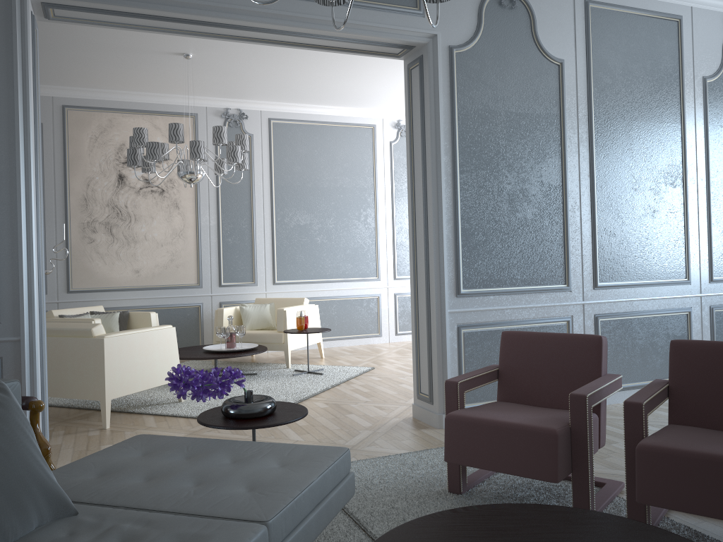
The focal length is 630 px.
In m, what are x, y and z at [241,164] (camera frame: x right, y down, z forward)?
(-1.03, -0.82, 5.36)

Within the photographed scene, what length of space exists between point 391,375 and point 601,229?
2136 mm

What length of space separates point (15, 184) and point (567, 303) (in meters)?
3.07

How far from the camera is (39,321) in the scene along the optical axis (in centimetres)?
284

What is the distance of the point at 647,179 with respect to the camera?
415 centimetres

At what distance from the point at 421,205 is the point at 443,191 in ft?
0.58

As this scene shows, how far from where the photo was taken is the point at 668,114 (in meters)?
4.24

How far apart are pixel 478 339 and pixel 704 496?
1.85m

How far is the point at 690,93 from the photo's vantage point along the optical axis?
4.31m

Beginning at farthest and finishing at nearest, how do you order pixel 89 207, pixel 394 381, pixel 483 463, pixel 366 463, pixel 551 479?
1. pixel 89 207
2. pixel 394 381
3. pixel 366 463
4. pixel 483 463
5. pixel 551 479

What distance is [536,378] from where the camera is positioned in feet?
8.75

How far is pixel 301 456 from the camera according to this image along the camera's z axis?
190 cm

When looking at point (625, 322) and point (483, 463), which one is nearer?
point (483, 463)

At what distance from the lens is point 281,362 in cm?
615

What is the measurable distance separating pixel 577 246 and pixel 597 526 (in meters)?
2.52

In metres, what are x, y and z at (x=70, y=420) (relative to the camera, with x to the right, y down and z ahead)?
(-1.85, 1.02, 3.98)

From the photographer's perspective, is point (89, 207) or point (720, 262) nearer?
point (720, 262)

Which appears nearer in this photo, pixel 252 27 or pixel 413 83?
pixel 252 27

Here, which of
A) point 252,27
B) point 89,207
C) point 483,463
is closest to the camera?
point 483,463

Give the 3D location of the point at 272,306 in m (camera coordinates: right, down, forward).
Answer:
(-0.91, 0.47, 6.37)

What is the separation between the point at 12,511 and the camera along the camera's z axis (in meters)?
1.33

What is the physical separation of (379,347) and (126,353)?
3527mm

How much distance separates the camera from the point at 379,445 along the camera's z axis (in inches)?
128
